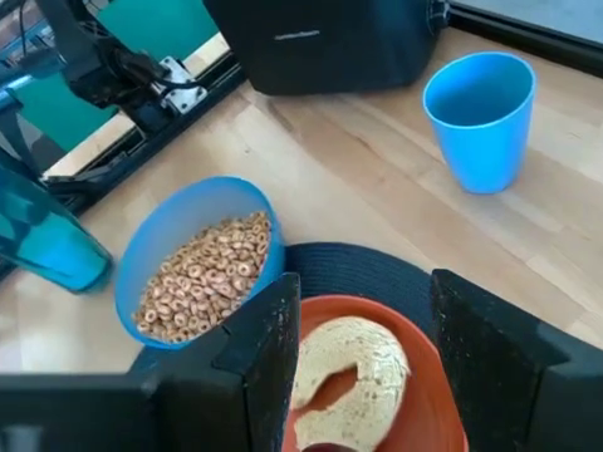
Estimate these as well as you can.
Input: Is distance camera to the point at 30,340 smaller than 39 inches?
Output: Yes
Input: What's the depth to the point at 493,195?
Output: Approximately 357 millimetres.
